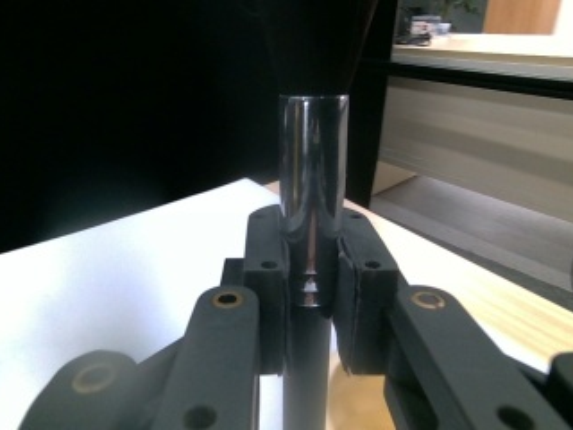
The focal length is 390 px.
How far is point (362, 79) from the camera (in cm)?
127.0
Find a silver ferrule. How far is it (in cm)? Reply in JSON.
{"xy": [314, 113], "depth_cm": 7.7}
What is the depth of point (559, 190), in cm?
122.0
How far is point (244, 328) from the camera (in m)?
0.063
